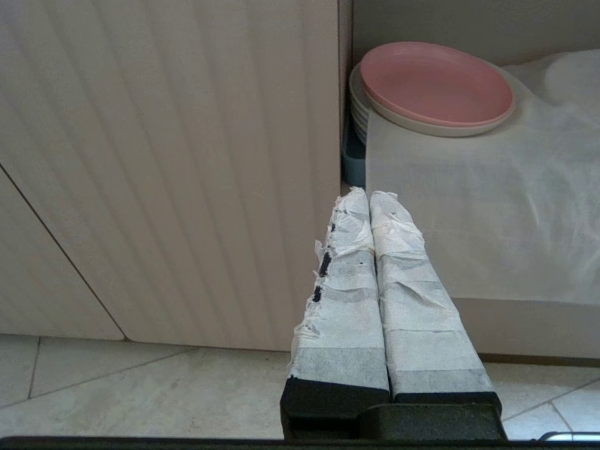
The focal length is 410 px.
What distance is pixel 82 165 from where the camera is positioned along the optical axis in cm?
47.2

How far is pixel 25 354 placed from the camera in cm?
79.1

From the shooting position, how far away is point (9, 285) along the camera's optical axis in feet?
2.18

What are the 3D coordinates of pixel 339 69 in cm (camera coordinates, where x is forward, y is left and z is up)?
(36.7, -3.6, 14.1)

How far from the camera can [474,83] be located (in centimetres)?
53.3

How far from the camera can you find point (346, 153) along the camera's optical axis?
495 millimetres

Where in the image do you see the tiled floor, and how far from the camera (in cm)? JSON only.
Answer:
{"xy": [90, 394], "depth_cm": 72.9}

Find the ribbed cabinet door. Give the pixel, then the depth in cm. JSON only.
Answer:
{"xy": [139, 157], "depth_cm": 45.6}

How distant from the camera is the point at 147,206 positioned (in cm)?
50.5

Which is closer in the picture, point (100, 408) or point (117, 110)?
point (117, 110)

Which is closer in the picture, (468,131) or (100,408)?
(468,131)

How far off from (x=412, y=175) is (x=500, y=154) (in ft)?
0.34

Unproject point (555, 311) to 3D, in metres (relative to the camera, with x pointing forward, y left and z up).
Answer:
(0.579, -0.385, -0.130)

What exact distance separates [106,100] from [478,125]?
388 mm

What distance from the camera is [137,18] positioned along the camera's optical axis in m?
0.35

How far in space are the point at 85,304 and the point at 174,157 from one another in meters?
0.36

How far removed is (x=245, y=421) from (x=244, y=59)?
57.9 cm

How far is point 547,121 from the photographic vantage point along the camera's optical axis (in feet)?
1.56

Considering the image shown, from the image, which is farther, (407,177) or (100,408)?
(100,408)
